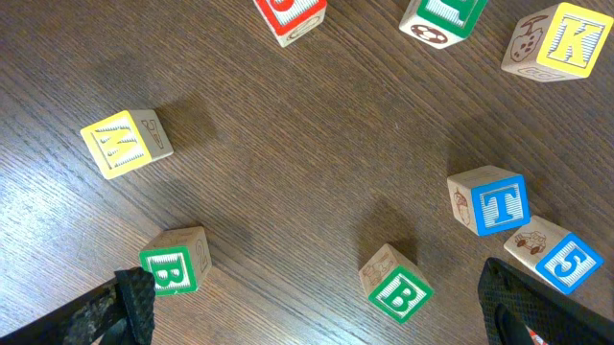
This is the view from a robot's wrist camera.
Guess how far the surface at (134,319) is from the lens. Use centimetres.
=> 7.9 cm
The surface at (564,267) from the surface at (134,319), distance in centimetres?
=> 22.3 cm
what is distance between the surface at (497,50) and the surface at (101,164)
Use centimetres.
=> 24.0 cm
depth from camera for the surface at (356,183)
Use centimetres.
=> 20.4 cm
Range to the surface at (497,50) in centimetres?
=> 18.8 cm
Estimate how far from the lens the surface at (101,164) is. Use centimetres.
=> 17.0 cm
